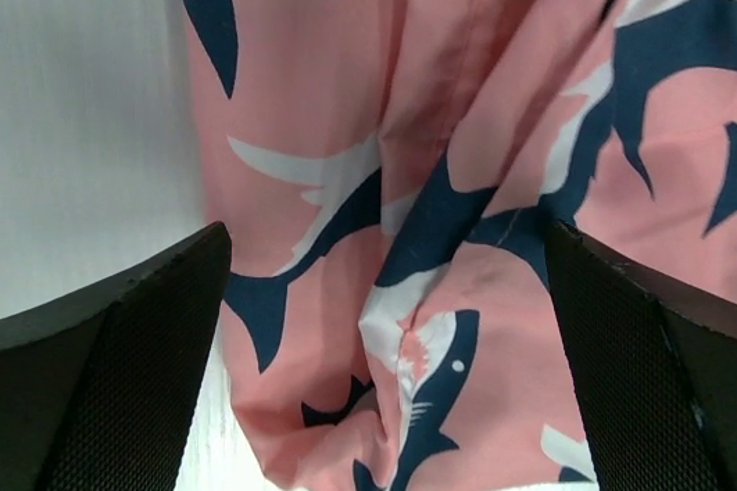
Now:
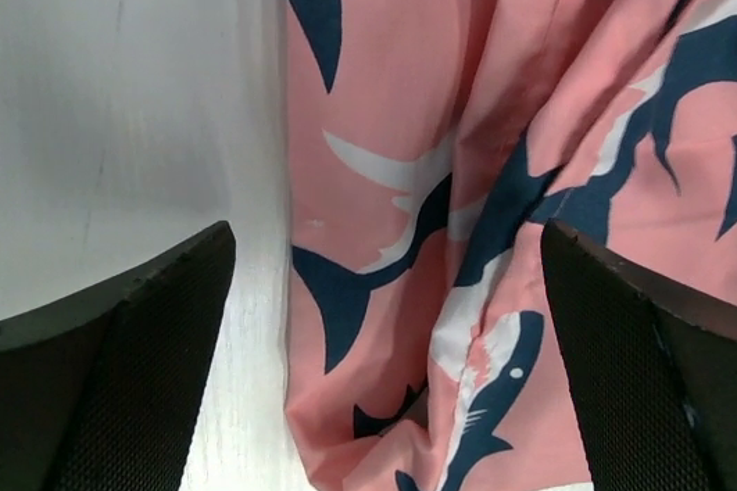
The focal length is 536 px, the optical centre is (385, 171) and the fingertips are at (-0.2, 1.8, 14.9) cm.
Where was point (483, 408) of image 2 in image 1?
[428, 401]
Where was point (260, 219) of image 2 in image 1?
[165, 207]
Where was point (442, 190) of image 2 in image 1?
[371, 184]
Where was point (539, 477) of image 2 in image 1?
[490, 479]
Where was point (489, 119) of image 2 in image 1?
[411, 116]
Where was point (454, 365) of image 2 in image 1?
[389, 355]
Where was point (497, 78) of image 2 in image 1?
[414, 75]
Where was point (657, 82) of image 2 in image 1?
[605, 80]
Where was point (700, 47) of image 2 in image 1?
[664, 33]
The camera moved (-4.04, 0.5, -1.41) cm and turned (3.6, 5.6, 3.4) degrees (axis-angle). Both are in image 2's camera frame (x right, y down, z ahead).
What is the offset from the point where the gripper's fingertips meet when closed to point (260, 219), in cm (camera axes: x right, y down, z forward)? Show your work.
In image 1: (165, 207)
Lens distortion: small
With the camera's turn undone = (165, 207) rotated by (-3.6, -5.6, -3.4) degrees = (103, 259)
Disparity in x = 103 - 260 = -157 px
Pixels from centre = 103 - 385 = -282 px
Depth = (focal length × move right - pixels from centre × move ahead) / disparity = (536 × (-4.04) - (-282) × (-1.41)) / (-157) = (-2165.44 - 397.62) / (-157) = -2563.06 / (-157) = 16.3 cm
Right of the camera = (x - centre x) × depth / focal length = (260 - 385) × 16.3 / 536 = -3.8 cm
Down from the camera = (y - centre y) × depth / focal length = (219 - 171) × 16.3 / 536 = 1.5 cm
From the fingertips = (right, down, depth) - fingertips = (-3.8, 1.5, 16.3) - (-0.2, 1.8, 14.9) = (-3.6, -0.3, 1.4) cm
Between the fingers? maybe
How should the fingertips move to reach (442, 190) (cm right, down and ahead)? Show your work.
In image 1: (371, 184)
Lens distortion: small
With the camera's turn undone = (371, 184) rotated by (-3.6, -5.6, -3.4) degrees = (320, 220)
Disparity in x = 320 - 442 = -122 px
Pixels from centre = 320 - 385 = -65 px
Depth = (focal length × move right - pixels from centre × move ahead) / disparity = (536 × (-4.04) - (-65) × (-1.41)) / (-122) = (-2165.44 - 91.65) / (-122) = -2257.09 / (-122) = 18.5 cm
Right of the camera = (x - centre x) × depth / focal length = (442 - 385) × 18.5 / 536 = 2.0 cm
Down from the camera = (y - centre y) × depth / focal length = (190 - 171) × 18.5 / 536 = 0.7 cm
From the fingertips = (right, down, depth) - fingertips = (2.0, 0.7, 18.5) - (-0.2, 1.8, 14.9) = (2.2, -1.1, 3.6) cm
Between the fingers? no
